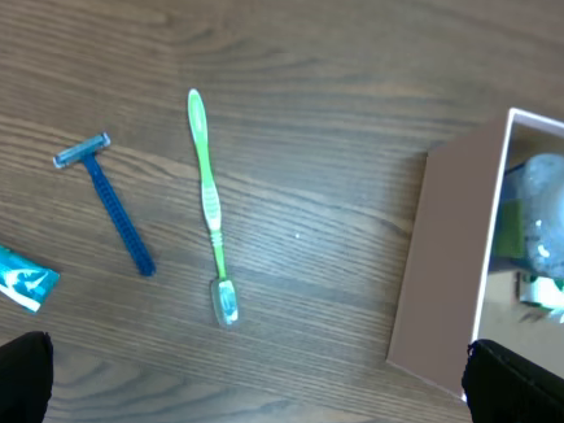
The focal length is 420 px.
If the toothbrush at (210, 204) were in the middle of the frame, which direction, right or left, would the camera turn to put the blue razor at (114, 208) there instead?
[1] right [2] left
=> 2
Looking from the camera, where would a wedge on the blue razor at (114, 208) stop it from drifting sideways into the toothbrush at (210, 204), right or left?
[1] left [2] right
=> 2
